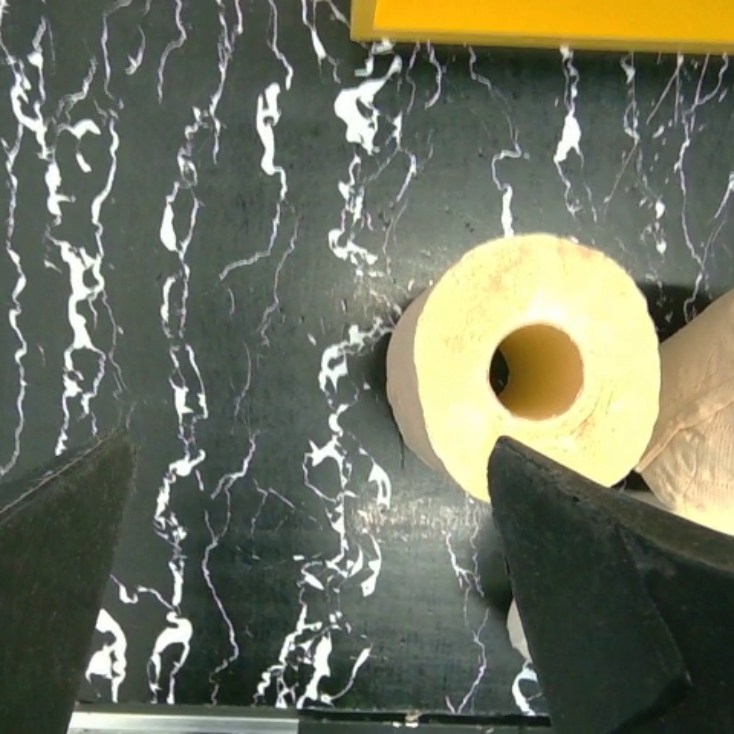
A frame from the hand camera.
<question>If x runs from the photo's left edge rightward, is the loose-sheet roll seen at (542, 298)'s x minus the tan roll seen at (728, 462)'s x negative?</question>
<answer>Yes</answer>
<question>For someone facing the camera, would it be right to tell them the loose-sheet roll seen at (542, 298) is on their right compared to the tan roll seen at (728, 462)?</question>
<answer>Yes</answer>
